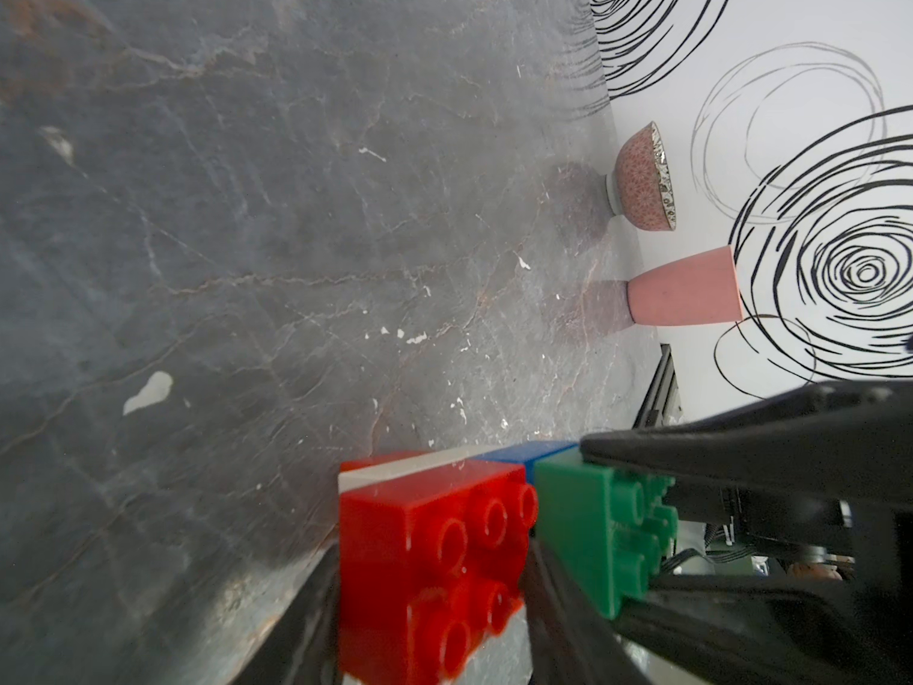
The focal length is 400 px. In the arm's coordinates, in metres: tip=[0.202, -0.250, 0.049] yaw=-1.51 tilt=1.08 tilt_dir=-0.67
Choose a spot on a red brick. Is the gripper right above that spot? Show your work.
Red brick: at (425, 524)
Going straight down, the gripper lands at: (433, 556)
Gap right in the picture ≈ -0.020 m
Gap up in the picture ≈ 0.011 m
Picture right, in the arm's axes = (cos(yaw), sin(yaw)) = (cos(-1.51), sin(-1.51)) = (0.061, -0.998)
Picture up, in the arm's axes = (-sin(yaw), cos(yaw)) = (0.998, 0.061)
Move = gap right × picture right + gap up × picture up = -0.020 × (0.061, -0.998) + 0.011 × (0.998, 0.061) = (0.010, 0.021) m
Target = tip + move = (0.202, -0.250) + (0.010, 0.021) = (0.212, -0.229) m
Distance to move = √(0.010² + 0.021²) = 0.023 m
Lined up (within 0.02 m)? 0.023 ≥ 0.02, so no
